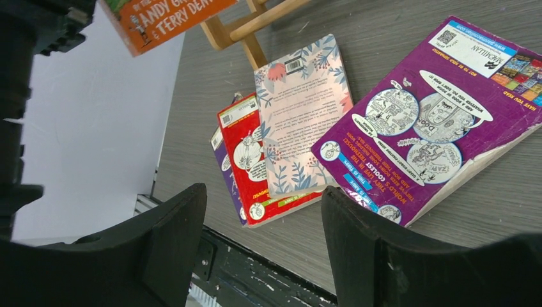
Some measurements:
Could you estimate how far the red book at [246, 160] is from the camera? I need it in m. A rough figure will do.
0.41 m.
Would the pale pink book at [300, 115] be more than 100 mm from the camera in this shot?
Yes.
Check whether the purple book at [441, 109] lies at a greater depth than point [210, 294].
No.
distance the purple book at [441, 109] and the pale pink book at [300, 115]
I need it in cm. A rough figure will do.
16 cm.
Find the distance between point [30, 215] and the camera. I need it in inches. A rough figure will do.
25 in.
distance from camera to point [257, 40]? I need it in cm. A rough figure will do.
47 cm.
